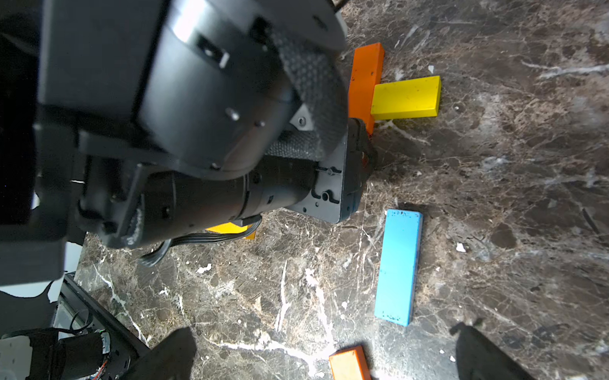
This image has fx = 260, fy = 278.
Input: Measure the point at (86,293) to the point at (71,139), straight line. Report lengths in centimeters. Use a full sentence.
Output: Taking depth into account, the point at (86,293) and the point at (71,139) are 69.7 centimeters apart.
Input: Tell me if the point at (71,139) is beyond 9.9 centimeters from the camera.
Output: no
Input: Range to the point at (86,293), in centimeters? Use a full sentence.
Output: The camera is separated from the point at (86,293) by 59.1 centimeters.
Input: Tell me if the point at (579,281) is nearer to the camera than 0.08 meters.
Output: no
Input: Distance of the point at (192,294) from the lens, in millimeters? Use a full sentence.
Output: In camera coordinates, the point at (192,294) has a depth of 379 millimeters.
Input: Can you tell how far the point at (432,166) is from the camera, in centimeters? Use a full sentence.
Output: From the viewpoint of this photo, the point at (432,166) is 22.4 centimeters away.
